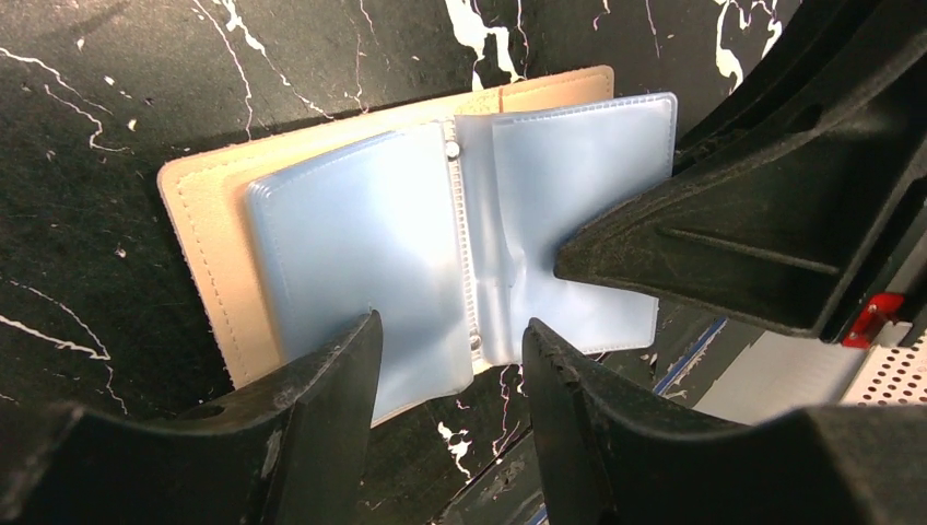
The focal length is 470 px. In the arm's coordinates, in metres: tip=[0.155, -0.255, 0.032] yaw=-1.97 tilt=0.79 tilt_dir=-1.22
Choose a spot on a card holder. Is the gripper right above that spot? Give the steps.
Card holder: at (410, 226)
Where the gripper would land: (429, 311)
Gap right in the image: about -0.006 m
Gap up in the image: about 0.030 m
Image right, in the arm's axes = (cos(yaw), sin(yaw)) = (cos(-1.97), sin(-1.97)) = (-0.389, -0.921)
Image up, in the arm's axes = (-sin(yaw), cos(yaw)) = (0.921, -0.389)
Move = gap right * image right + gap up * image up = -0.006 * (-0.389, -0.921) + 0.030 * (0.921, -0.389) = (0.030, -0.006) m
Goal = tip + move = (0.155, -0.255) + (0.030, -0.006) = (0.185, -0.261) m
Distance to move = sqrt(0.030^2 + (-0.006)^2) = 0.031 m
Lined up (within 0.02 m)? 0.031 >= 0.02, so no
